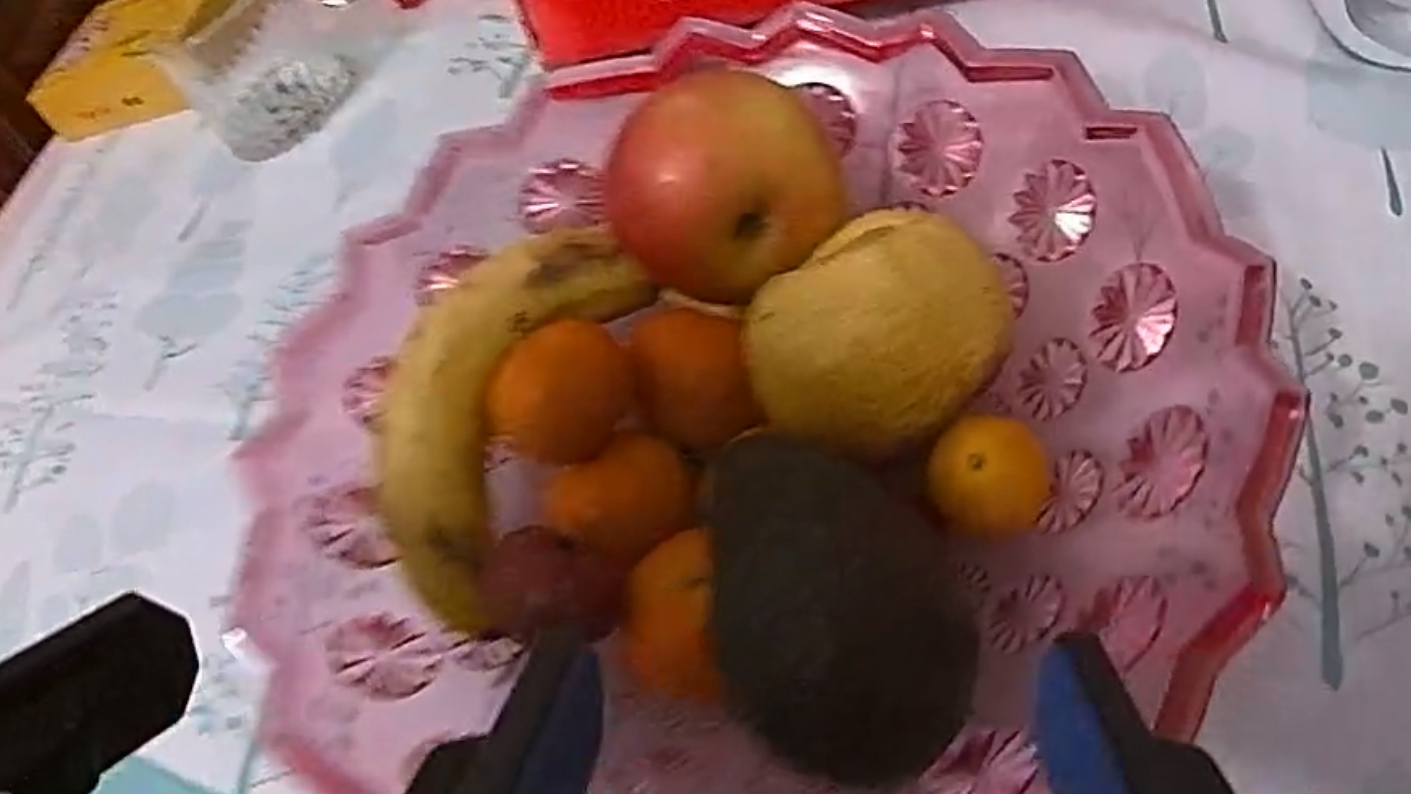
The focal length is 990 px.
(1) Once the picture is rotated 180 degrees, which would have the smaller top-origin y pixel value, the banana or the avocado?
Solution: the avocado
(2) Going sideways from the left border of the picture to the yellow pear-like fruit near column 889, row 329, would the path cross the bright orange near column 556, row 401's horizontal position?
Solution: yes
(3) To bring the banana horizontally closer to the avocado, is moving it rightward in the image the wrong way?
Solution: no
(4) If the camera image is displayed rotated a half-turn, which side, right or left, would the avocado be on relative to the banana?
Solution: left
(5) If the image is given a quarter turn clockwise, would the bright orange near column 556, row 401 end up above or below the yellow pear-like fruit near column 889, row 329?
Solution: above
